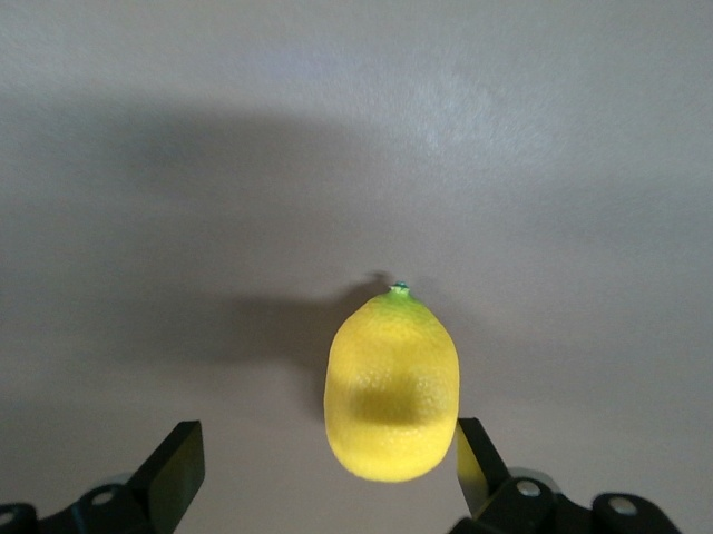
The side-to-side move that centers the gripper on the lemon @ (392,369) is 1in to the right.
